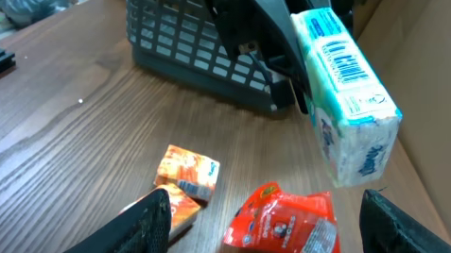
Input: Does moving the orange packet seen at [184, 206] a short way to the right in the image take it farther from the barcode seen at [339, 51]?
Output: No
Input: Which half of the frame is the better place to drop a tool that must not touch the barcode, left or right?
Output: Left
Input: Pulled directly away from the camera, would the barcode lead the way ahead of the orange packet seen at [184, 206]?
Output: No
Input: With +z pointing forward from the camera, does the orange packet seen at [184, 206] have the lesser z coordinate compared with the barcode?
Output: No
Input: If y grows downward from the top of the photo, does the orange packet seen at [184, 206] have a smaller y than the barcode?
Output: No
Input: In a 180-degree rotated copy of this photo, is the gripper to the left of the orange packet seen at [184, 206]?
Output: Yes
